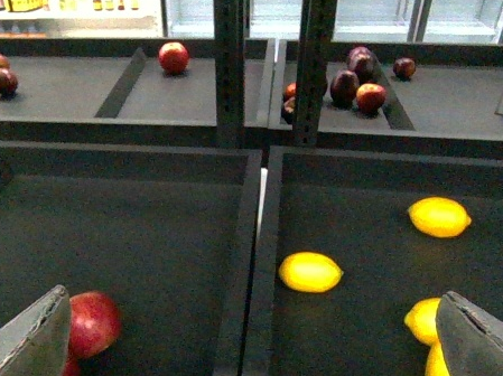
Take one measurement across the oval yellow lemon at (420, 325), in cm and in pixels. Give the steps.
Real size ≈ 5.4 cm
Edge pixels: (420, 341), (422, 300)
Size in the image = √((422 - 420)² + (341 - 300)²) = 41 px
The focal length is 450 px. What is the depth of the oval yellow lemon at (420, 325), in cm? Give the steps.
Depth = focal length · real size / size in the image = 450 · 5.4 / 41 = 59.3 cm
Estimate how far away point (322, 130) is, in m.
0.939
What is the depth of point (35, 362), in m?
0.082
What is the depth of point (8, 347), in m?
0.077
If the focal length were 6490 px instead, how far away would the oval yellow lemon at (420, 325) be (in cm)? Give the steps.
Depth = focal length · real size / size in the image = 6490 · 5.4 / 41 = 854.8 cm
